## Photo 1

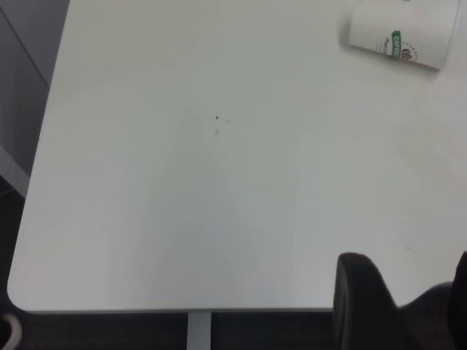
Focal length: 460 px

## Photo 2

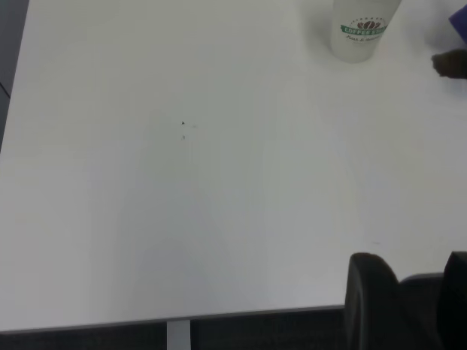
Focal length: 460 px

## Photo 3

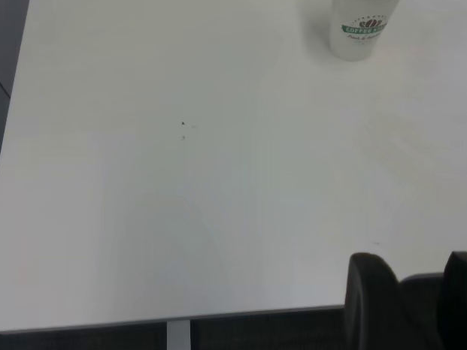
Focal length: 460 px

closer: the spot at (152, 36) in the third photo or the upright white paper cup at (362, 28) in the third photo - the upright white paper cup at (362, 28) in the third photo
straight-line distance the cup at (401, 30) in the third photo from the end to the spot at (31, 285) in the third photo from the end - 0.507 m
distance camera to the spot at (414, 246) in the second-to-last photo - 0.501 m
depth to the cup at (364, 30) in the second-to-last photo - 0.559 m
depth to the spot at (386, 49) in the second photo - 0.623 m
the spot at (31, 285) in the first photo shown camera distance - 0.495 m
